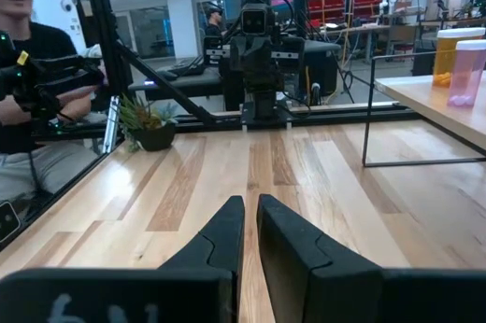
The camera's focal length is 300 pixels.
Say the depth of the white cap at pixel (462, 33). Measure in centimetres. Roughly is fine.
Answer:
I'd say 35 cm.
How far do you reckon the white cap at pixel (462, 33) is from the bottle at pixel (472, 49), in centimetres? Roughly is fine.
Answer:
Somewhere around 10 cm.
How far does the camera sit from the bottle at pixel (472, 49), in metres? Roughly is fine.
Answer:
It's roughly 0.28 m from the lens.
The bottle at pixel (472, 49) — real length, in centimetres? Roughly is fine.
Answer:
I'd guess 6 cm.
